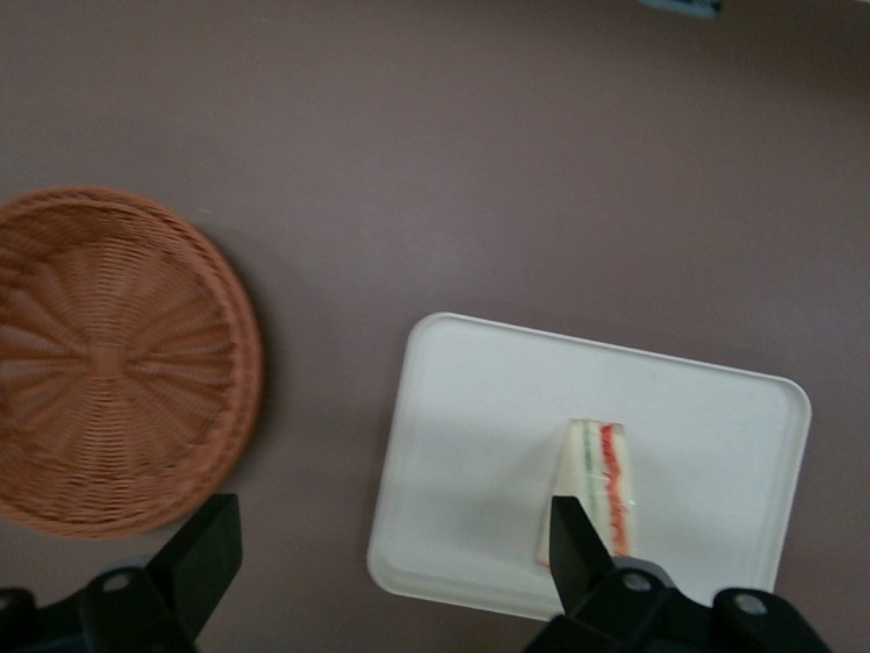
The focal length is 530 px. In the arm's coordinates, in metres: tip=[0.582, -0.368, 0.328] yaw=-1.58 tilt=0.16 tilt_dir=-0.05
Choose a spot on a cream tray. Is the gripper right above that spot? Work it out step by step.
Cream tray: at (490, 408)
Going straight down, the gripper lands at: (422, 389)
Error right in the image ≈ 0.062 m
Error up in the image ≈ -0.018 m
Image right, in the arm's axes = (cos(yaw), sin(yaw)) = (cos(-1.58), sin(-1.58)) = (-0.009, -1.000)
Image up, in the arm's axes = (-sin(yaw), cos(yaw)) = (1.000, -0.009)
Move = error right * image right + error up * image up = 0.062 * (-0.009, -1.000) + (-0.018) * (1.000, -0.009) = (-0.019, -0.062) m
Goal = tip + move = (0.582, -0.368) + (-0.019, -0.062) = (0.563, -0.430) m
Length of the move = sqrt((-0.019)^2 + (-0.062)^2) = 0.065 m
Lined up (within 0.02 m)? 0.065 >= 0.02, so no
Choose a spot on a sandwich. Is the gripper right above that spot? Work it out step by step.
Sandwich: at (598, 490)
Going straight down, the gripper lands at: (422, 389)
Error right in the image ≈ 0.148 m
Error up in the image ≈ -0.082 m
Image right, in the arm's axes = (cos(yaw), sin(yaw)) = (cos(-1.58), sin(-1.58)) = (-0.009, -1.000)
Image up, in the arm's axes = (-sin(yaw), cos(yaw)) = (1.000, -0.009)
Move = error right * image right + error up * image up = 0.148 * (-0.009, -1.000) + (-0.082) * (1.000, -0.009) = (-0.083, -0.147) m
Goal = tip + move = (0.582, -0.368) + (-0.083, -0.147) = (0.499, -0.515) m
Length of the move = sqrt((-0.083)^2 + (-0.147)^2) = 0.169 m
Lined up (within 0.02 m)? 0.169 >= 0.02, so no
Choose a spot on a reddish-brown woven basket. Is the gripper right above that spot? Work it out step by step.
Reddish-brown woven basket: at (109, 361)
Going straight down, the gripper lands at: (422, 389)
Error right in the image ≈ -0.280 m
Error up in the image ≈ 0.030 m
Image right, in the arm's axes = (cos(yaw), sin(yaw)) = (cos(-1.58), sin(-1.58)) = (-0.009, -1.000)
Image up, in the arm's axes = (-sin(yaw), cos(yaw)) = (1.000, -0.009)
Move = error right * image right + error up * image up = -0.280 * (-0.009, -1.000) + 0.030 * (1.000, -0.009) = (0.033, 0.280) m
Goal = tip + move = (0.582, -0.368) + (0.033, 0.280) = (0.615, -0.088) m
Length of the move = sqrt(0.033^2 + 0.280^2) = 0.282 m
Lined up (within 0.02 m)? 0.282 >= 0.02, so no
